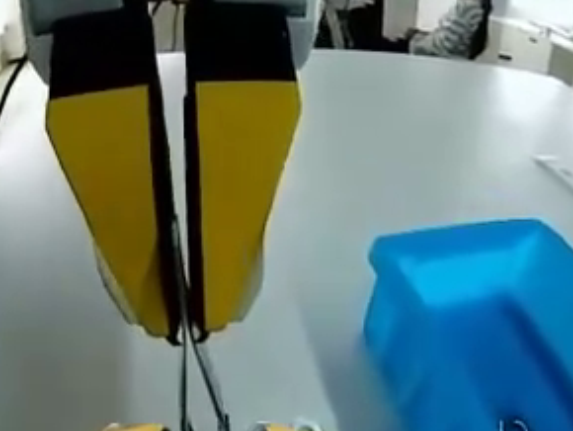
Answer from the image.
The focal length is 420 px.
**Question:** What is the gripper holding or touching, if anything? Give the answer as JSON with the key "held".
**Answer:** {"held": "a thin metallic object with two narrow prongs"}

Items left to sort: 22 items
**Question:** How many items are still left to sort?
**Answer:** There are 22 items left to sort.

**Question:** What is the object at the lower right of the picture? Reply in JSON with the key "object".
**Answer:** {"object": "blue plastic bin"}

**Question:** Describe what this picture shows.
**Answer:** A gripper with yellow and black fingers points down over a pale table, holding something thin and metallic near a blue plastic bin, with part of an office in the background.

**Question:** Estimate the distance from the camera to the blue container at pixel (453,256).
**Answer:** approx. 19.6 centimetres

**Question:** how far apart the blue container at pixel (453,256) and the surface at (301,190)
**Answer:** approx. 14.1 centimetres

